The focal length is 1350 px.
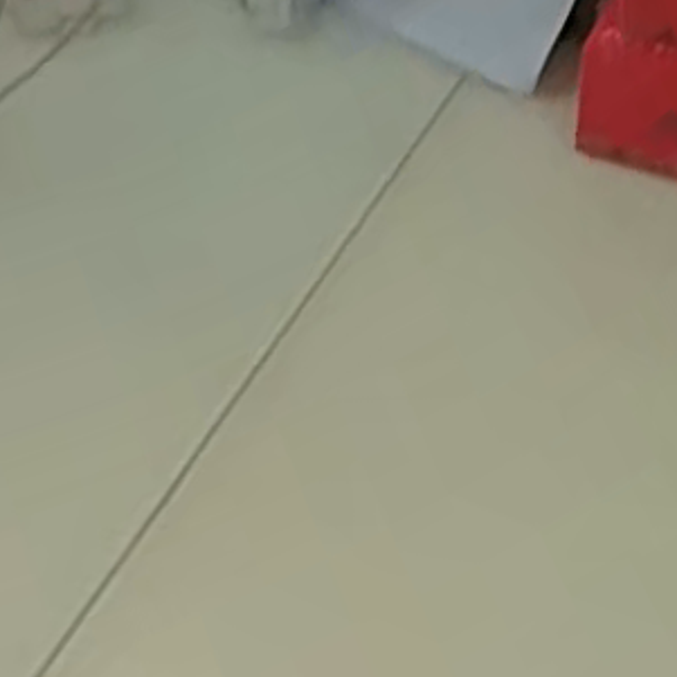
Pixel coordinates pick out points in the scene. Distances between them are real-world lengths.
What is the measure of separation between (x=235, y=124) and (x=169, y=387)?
1.014 feet

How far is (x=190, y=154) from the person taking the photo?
0.96 m

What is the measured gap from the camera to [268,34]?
92.0cm

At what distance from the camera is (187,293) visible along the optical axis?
108.0 cm

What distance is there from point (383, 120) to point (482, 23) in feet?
0.33

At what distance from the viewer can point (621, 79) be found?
0.76 m

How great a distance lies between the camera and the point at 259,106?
0.95 m

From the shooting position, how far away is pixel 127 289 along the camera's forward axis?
109.1 cm

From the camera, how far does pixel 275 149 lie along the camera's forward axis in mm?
972

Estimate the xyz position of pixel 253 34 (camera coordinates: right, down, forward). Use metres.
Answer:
(-0.059, -0.210, 0.926)

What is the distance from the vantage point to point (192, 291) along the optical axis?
3.519ft

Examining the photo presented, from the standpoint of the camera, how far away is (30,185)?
920mm

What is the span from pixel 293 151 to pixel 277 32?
0.09m

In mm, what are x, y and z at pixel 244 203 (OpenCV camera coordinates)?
(-70, -100, 999)

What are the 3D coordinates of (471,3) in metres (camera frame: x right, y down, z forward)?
(0.092, -0.232, 0.918)

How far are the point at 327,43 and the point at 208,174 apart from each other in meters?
0.13
